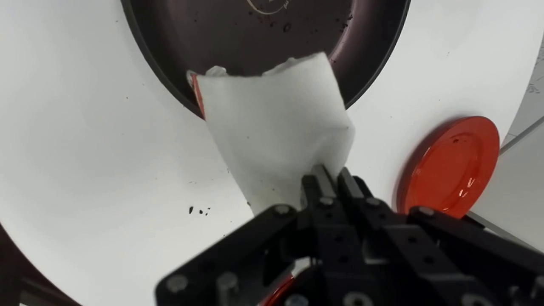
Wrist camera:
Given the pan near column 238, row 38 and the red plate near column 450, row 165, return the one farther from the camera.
The red plate sits farther back.
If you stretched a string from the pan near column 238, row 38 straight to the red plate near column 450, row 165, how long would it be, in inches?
The distance is about 20.5 inches.
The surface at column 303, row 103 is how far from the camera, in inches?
I'd say 6.3 inches.
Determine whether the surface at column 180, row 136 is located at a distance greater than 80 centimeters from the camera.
no
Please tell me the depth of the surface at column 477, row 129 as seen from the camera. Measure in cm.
About 60.4 centimeters from the camera.
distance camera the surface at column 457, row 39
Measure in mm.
Around 508 millimeters.
